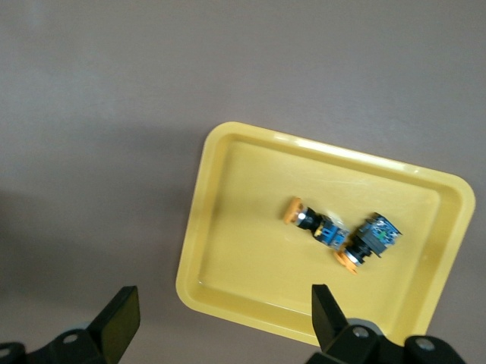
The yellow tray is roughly 33.0 cm across.
